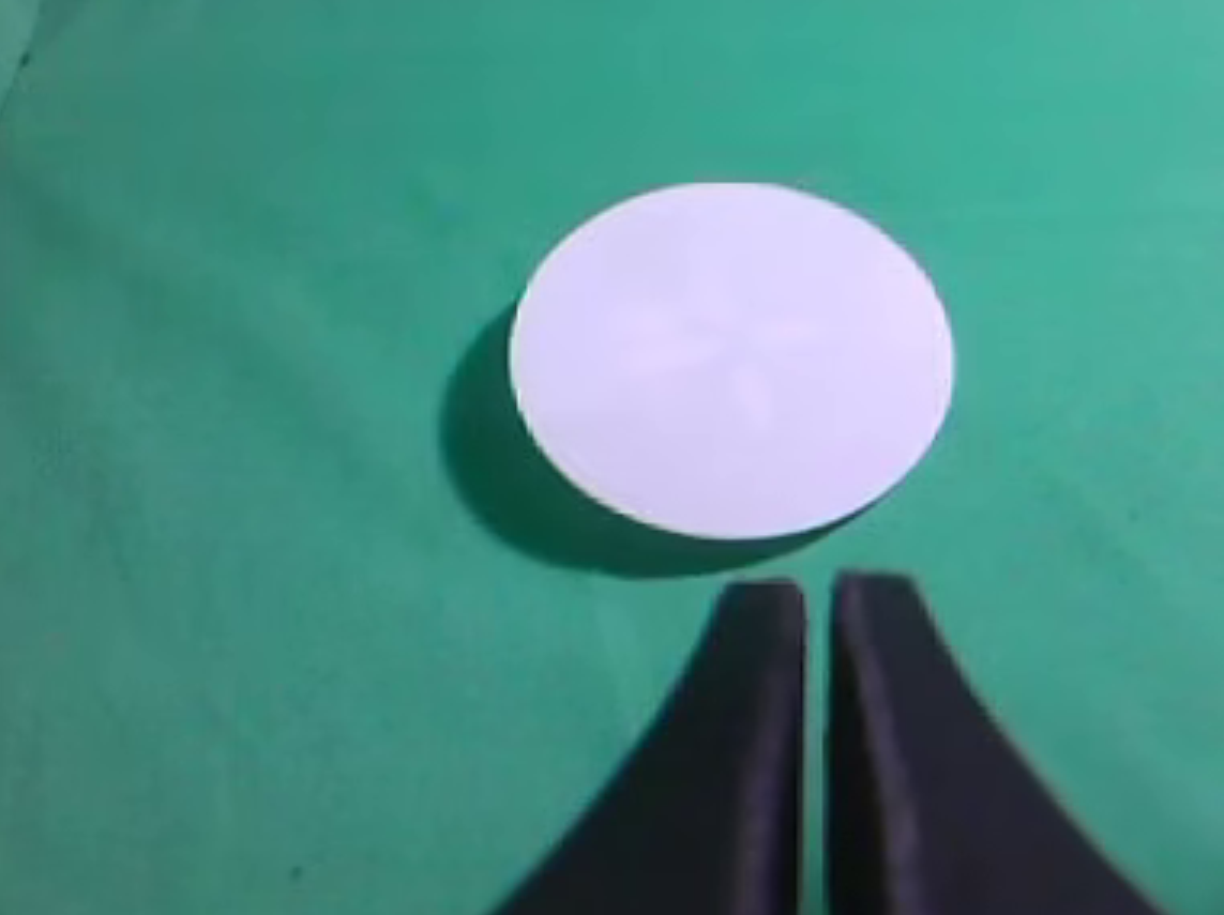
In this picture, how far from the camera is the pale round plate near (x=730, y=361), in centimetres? 42.2 centimetres.
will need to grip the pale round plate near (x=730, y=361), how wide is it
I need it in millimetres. 118 millimetres.
